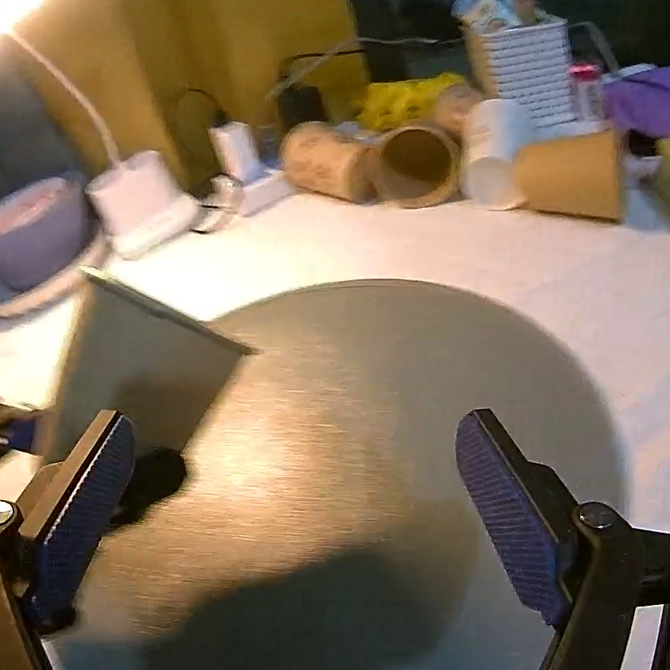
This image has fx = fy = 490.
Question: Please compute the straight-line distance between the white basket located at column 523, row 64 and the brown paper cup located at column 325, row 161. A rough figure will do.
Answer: The distance is about 0.24 m.

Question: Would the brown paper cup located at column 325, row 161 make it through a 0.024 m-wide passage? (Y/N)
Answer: N

